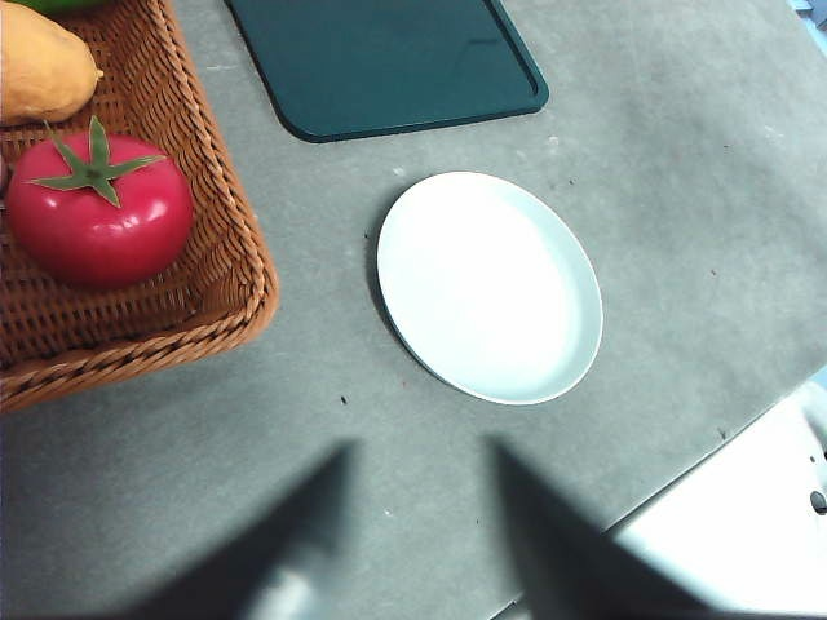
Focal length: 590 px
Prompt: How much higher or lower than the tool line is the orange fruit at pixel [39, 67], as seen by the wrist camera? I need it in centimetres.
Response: Target offset 8.3 cm up.

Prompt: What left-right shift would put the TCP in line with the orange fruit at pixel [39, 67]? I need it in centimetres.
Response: Estimate: 20.1 cm to the left.

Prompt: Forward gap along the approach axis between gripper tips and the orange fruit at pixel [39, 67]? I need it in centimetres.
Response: 22.5 cm along the approach axis.

